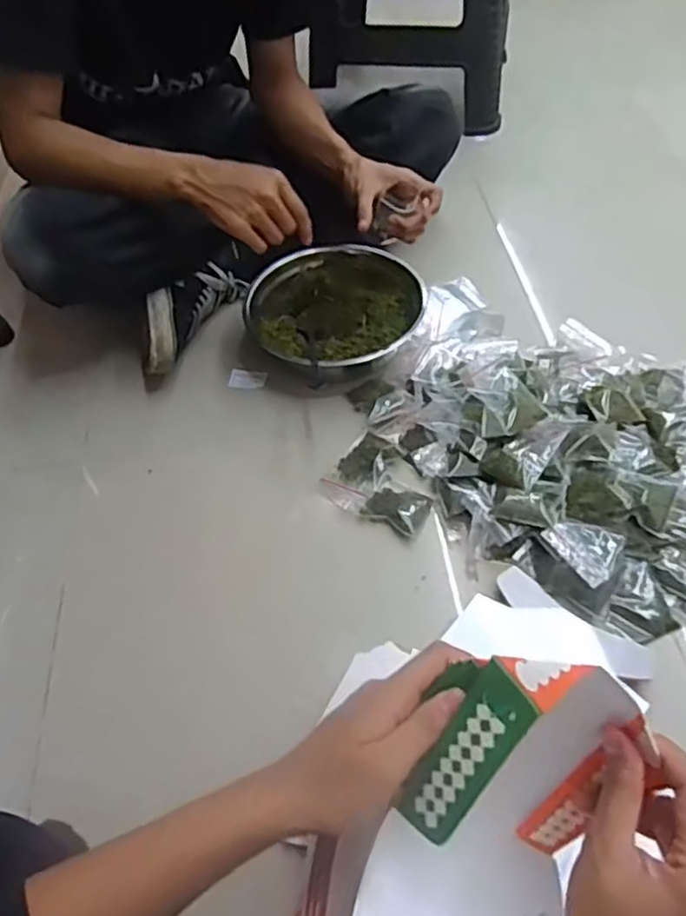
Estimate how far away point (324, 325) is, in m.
0.869
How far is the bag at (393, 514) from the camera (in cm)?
76.0
